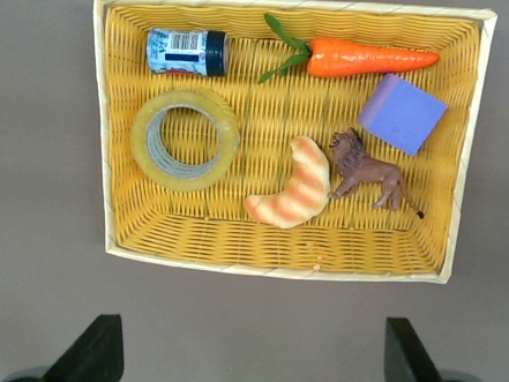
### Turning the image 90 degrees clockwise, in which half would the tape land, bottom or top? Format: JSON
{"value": "top"}

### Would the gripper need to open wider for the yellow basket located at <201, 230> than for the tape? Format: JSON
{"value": "yes"}

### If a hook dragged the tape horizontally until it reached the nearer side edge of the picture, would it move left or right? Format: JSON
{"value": "left"}

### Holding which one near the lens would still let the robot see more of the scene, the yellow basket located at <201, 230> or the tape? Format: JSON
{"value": "the tape"}

